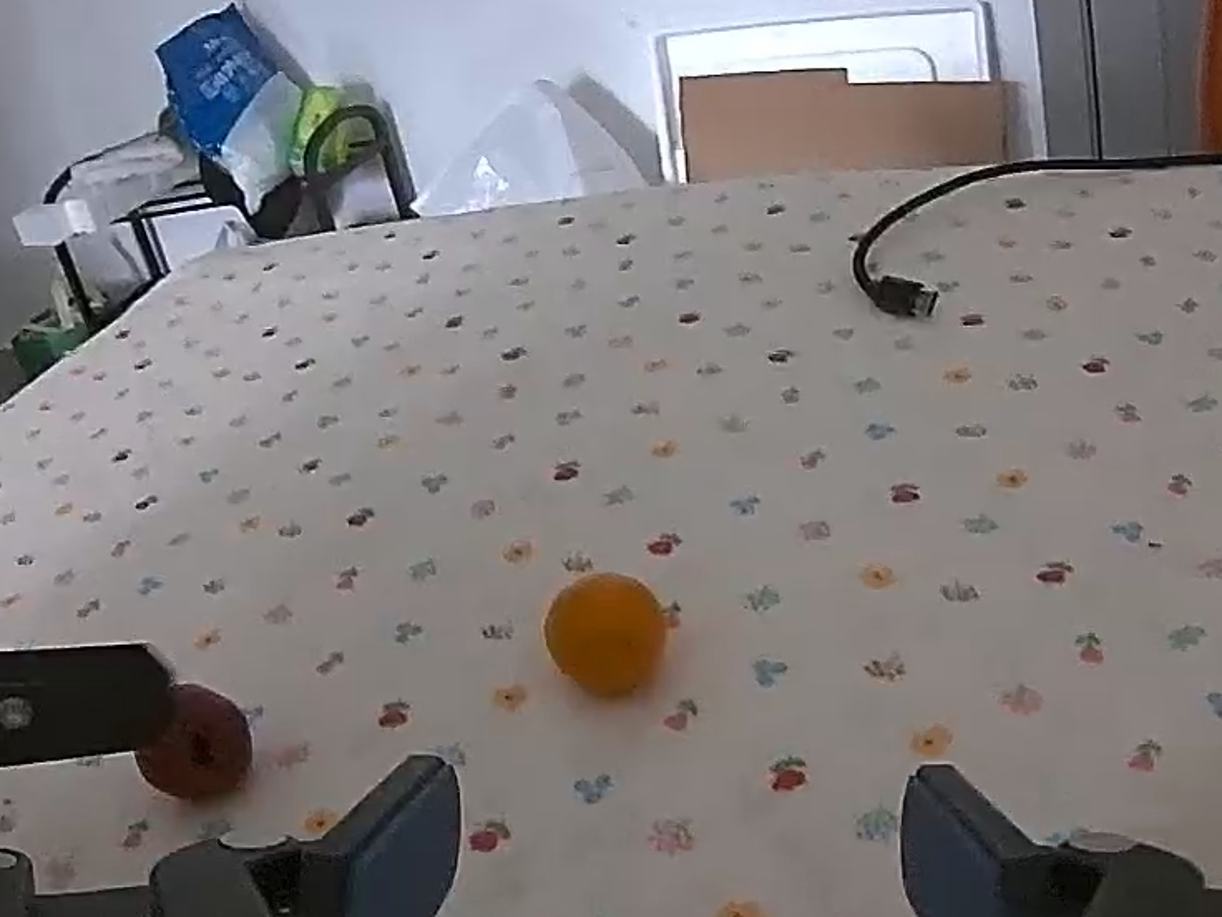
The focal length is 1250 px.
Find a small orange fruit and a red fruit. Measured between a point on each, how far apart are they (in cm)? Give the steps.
Small orange fruit: pixel (608, 632), depth ≈ 24.3 cm
Red fruit: pixel (203, 758), depth ≈ 23.9 cm
Offset in the image plane ≈ 8.8 cm
Depth offset = 24.3 - 23.9 = 0.4 cm
Distance = sqrt(offset in the image plane^2 + depth offset^2) = sqrt(8.8^2 + 0.4^2) = 8.8 cm
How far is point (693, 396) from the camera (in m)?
0.34
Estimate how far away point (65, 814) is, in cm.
24.8
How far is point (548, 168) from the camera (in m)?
1.59
